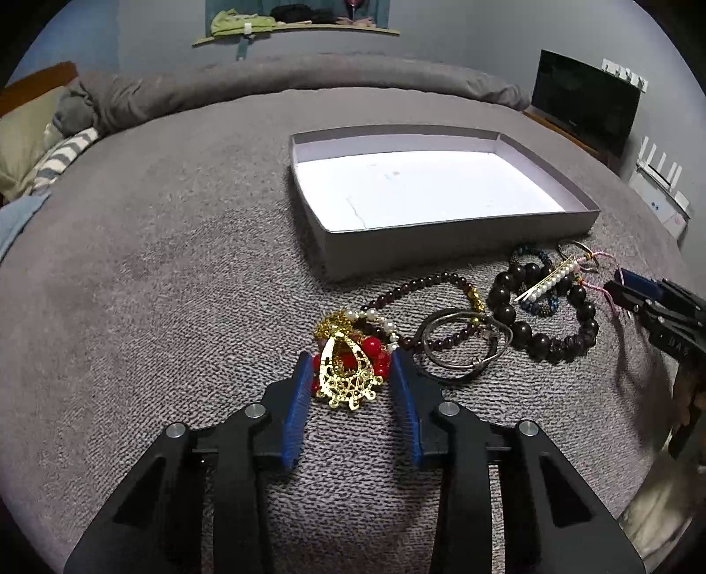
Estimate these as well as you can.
Pixel (x=498, y=165) has a depth from the camera of 29.8 cm.
The distance between the camera and pixel (x=215, y=344) comes out to 13.0 cm.
Of the two, pixel (x=270, y=119) and pixel (x=484, y=377), the one nearest the camera is pixel (x=484, y=377).
Relative to the camera, pixel (x=525, y=123) sits at a depth of 58.8 cm.
Out of pixel (x=430, y=393) and pixel (x=227, y=405), the one further from the camera is pixel (x=227, y=405).
